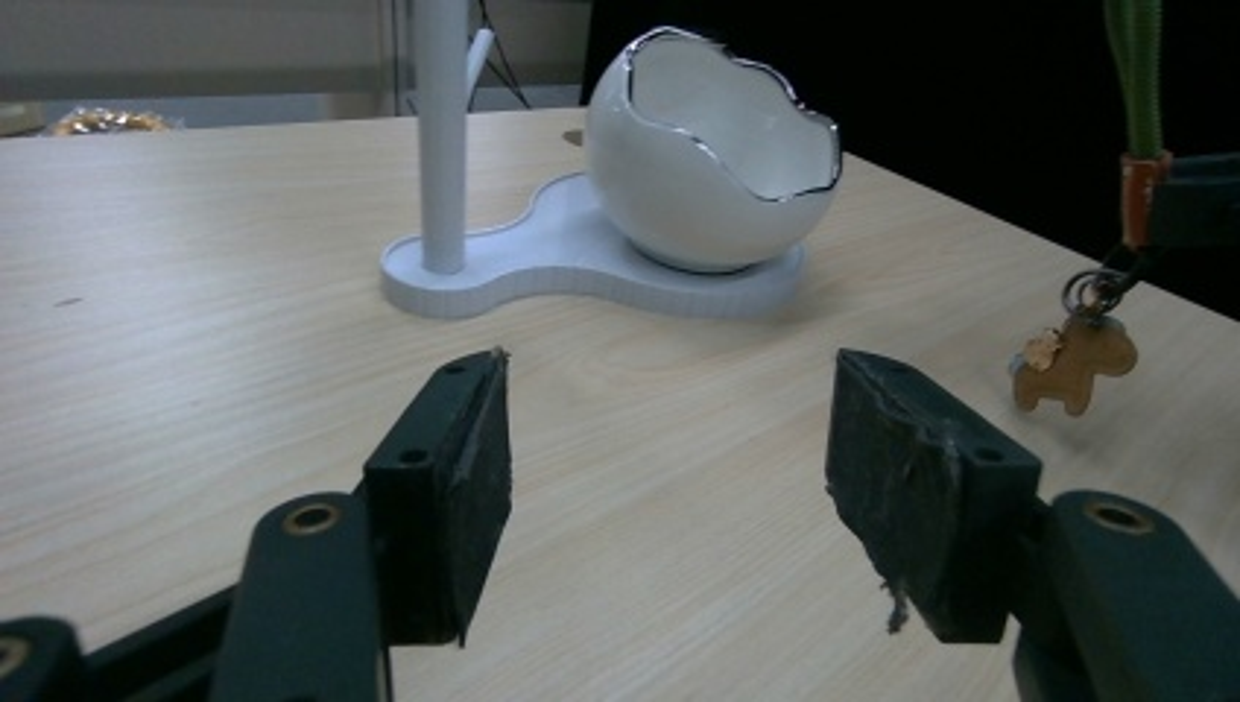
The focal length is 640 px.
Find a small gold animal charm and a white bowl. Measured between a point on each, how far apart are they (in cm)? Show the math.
Small gold animal charm: pixel (1083, 352), depth ~ 27.0 cm
White bowl: pixel (691, 182), depth ~ 28.4 cm
Gap in the image plane ~ 18.3 cm
Depth gap = 28.4 - 27.0 = 1.4 cm
Distance = sqrt(gap in the image plane**2 + depth gap**2) = sqrt(18.3**2 + 1.4**2) = 18.4 cm
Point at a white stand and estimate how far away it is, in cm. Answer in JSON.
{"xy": [562, 253], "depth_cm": 33.4}
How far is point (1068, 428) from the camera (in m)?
0.305
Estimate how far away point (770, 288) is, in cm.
34.4
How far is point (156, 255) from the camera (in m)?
0.296
